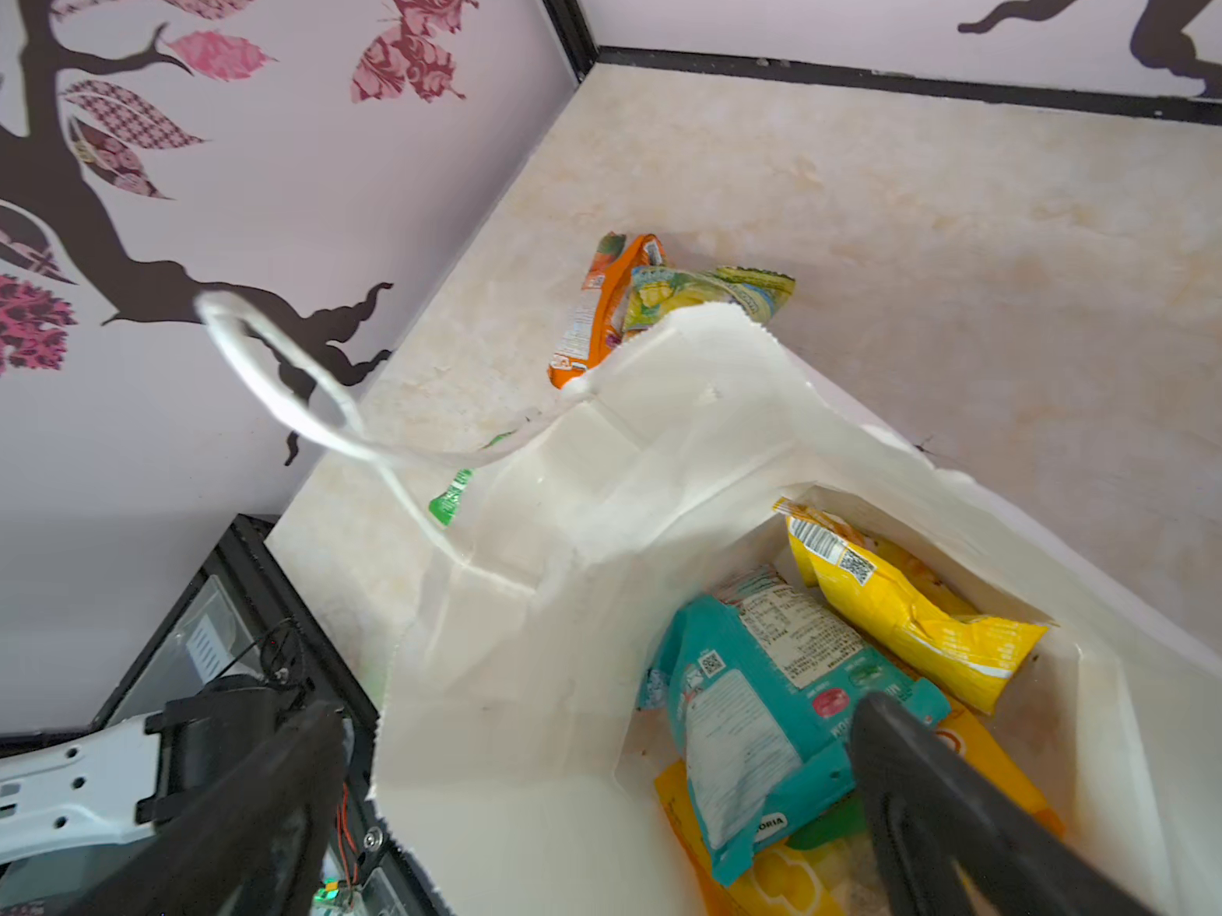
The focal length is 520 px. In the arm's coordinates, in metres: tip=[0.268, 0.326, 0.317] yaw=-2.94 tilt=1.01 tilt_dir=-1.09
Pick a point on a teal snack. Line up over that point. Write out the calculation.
Teal snack: at (752, 703)
Spot straight below the gripper: (759, 717)
Offset right in the picture ≈ -0.003 m
Offset up in the picture ≈ 0.006 m
Picture right, in the arm's axes = (cos(yaw), sin(yaw)) = (cos(-2.94), sin(-2.94)) = (-0.980, -0.200)
Picture up, in the arm's axes = (-sin(yaw), cos(yaw)) = (0.200, -0.980)
Move = offset right × picture right + offset up × picture up = -0.003 × (-0.980, -0.200) + 0.006 × (0.200, -0.980) = (0.004, -0.005) m
Target = tip + move = (0.268, 0.326) + (0.004, -0.005) = (0.272, 0.321) m
Distance to move = √(0.004² + (-0.005)²) = 0.006 m
Lined up before the move (within 0.02 m)? 0.006 < 0.02, so yes
